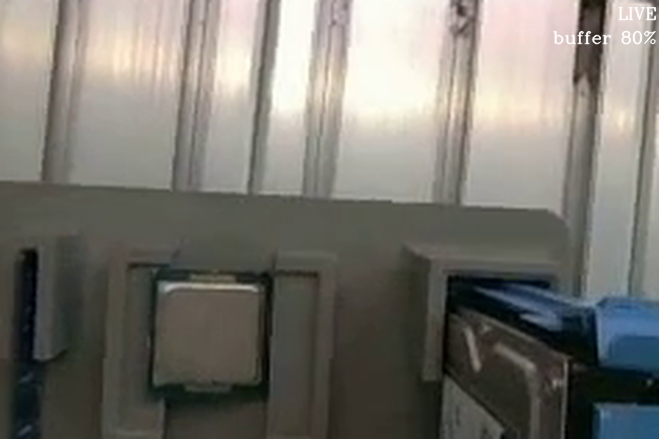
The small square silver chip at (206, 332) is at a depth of 31.9 cm.
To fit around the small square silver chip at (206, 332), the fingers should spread 3.1 cm.
